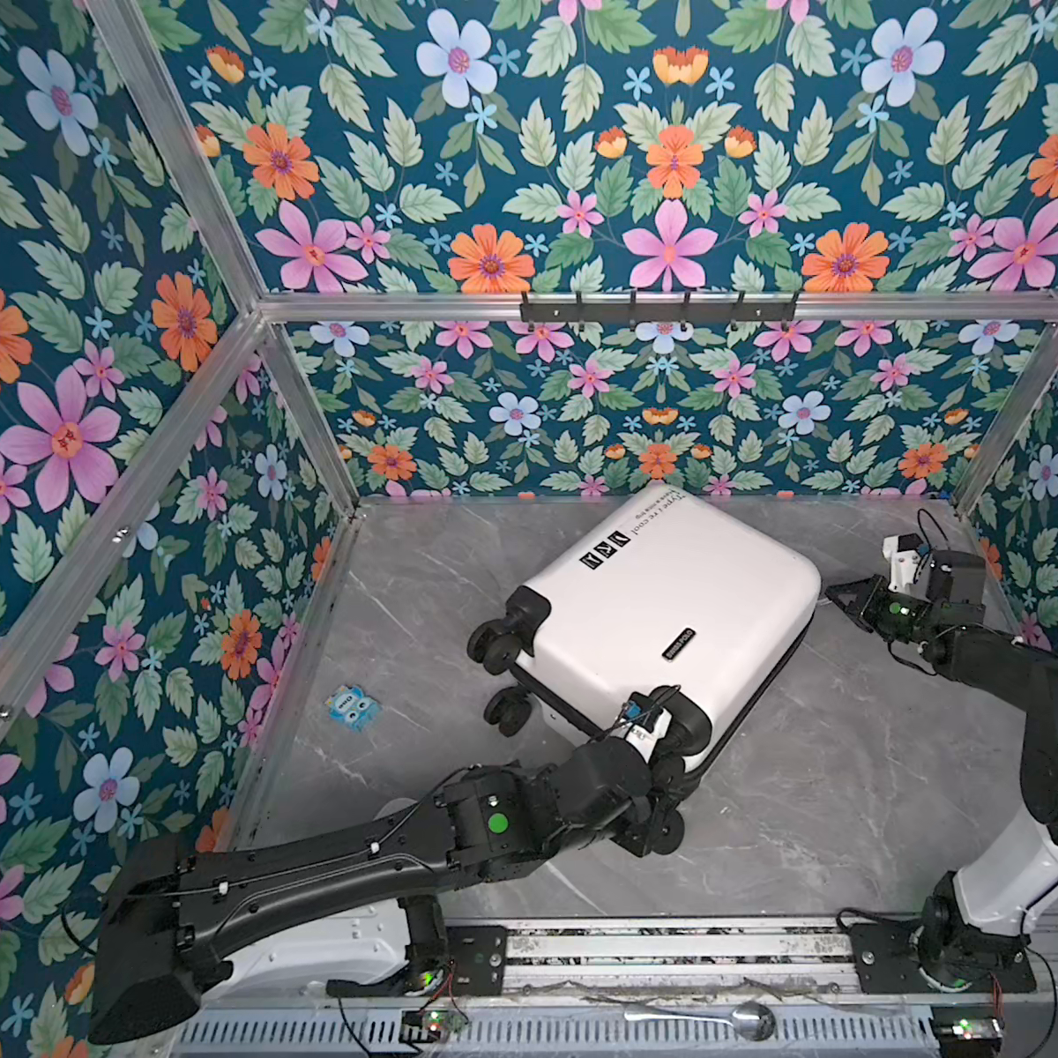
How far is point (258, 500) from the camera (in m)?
1.00
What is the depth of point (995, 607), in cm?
112.6
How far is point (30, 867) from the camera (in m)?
0.62
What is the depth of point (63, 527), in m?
0.65
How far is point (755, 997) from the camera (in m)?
0.73
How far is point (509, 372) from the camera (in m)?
1.05
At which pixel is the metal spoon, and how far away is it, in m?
(756, 1021), 0.687 m
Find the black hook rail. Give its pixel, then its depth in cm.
(564, 308), 92.9 cm
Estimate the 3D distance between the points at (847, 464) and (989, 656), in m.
0.62
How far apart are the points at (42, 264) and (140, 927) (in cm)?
61.5
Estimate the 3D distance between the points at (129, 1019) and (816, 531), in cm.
108.3
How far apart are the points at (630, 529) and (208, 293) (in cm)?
65.3
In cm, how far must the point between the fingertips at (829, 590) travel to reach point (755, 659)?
23.8
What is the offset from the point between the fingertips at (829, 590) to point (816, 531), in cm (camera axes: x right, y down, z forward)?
4.9, -9.8, 22.5
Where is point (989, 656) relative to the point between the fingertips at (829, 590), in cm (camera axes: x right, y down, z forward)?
6.6, 5.3, -30.6
